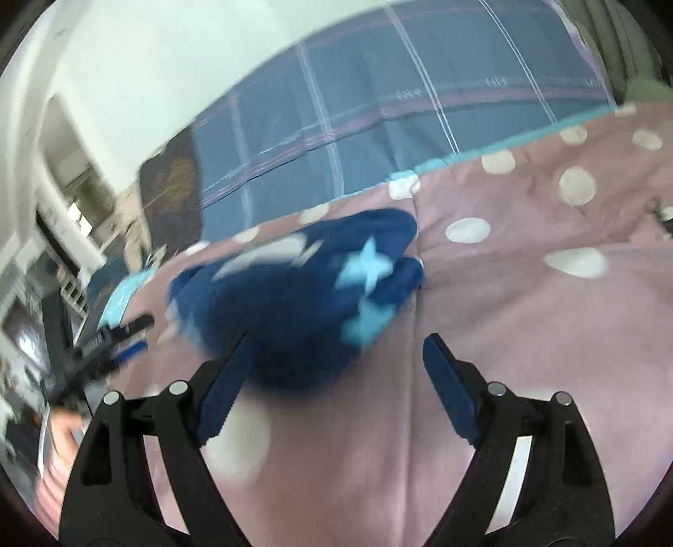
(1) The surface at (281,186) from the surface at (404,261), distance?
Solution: 22.5 inches
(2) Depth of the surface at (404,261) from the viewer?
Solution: 9.7 inches
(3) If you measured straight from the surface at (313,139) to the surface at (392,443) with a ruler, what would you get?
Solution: 28.0 inches
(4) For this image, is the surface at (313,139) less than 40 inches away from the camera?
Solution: Yep
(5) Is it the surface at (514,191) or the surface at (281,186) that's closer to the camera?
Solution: The surface at (514,191)
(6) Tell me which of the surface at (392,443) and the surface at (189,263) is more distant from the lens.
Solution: The surface at (189,263)
